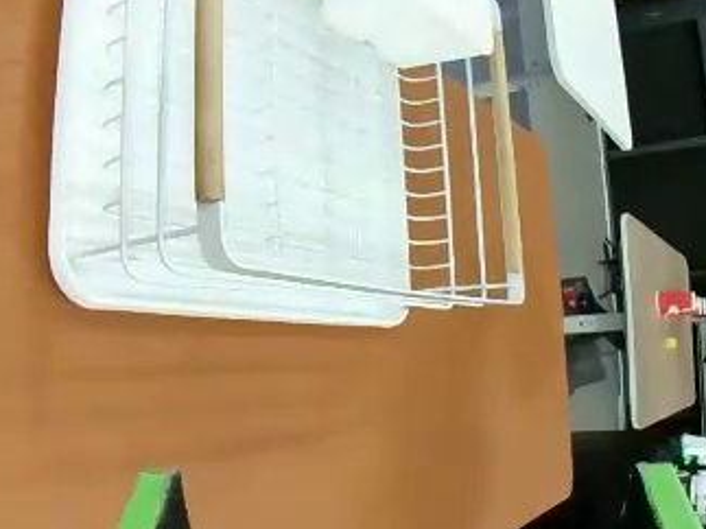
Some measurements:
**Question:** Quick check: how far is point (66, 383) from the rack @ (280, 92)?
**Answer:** About 0.324 m.

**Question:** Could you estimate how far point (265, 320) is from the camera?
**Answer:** About 0.607 m.

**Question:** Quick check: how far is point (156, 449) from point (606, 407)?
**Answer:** About 2.794 m.

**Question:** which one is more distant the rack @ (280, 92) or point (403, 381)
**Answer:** Point (403, 381).

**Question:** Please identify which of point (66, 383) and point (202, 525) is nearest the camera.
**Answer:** Point (66, 383).

